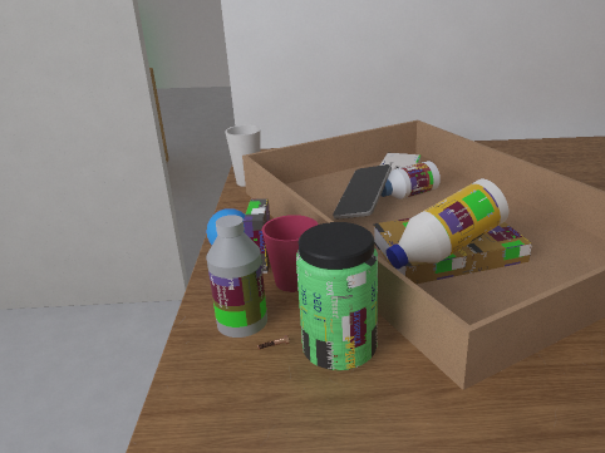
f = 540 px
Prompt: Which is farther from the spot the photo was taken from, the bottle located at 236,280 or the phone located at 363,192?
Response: phone

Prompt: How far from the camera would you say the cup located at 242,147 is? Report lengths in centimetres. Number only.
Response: 101.7

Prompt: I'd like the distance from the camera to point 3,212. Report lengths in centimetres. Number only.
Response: 192.2

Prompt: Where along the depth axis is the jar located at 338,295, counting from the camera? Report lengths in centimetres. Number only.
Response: 53.8

